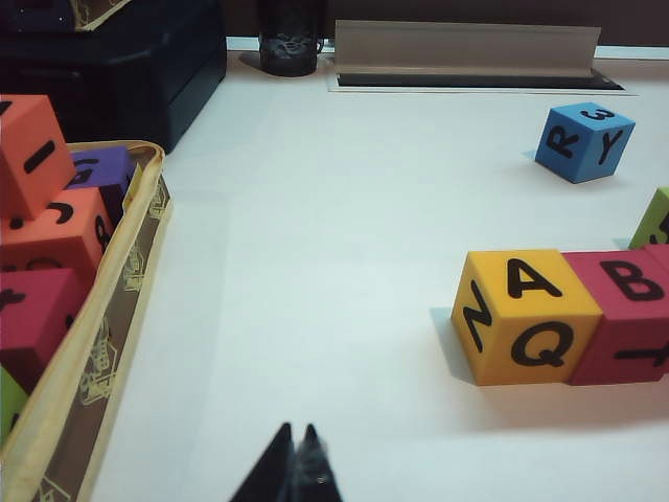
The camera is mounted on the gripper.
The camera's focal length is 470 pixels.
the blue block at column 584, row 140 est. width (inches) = 3
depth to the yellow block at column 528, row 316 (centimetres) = 22
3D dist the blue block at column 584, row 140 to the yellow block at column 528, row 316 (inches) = 10
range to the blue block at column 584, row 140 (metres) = 0.40
